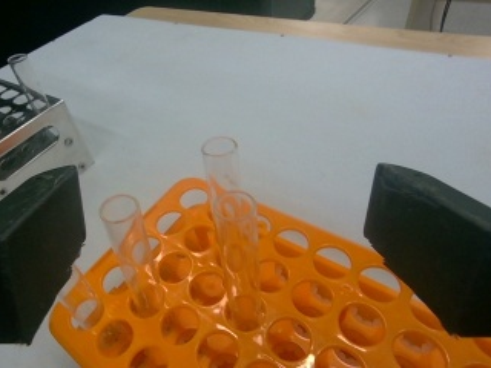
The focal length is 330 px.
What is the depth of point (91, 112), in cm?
40.4
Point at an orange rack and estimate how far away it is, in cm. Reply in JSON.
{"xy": [349, 319], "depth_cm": 15.0}
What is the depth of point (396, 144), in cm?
28.1
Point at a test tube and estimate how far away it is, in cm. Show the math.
Position in the image: (120, 213)
Edge pixels: (119, 260), (149, 249)
Size in the image = √((149 - 119)² + (260 - 249)²) = 32 px
Physical size ≈ 1.3 cm
Distance = focal length · physical size / size in the image = 330 · 1.3 / 32 = 13.4 cm
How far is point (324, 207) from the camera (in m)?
0.249
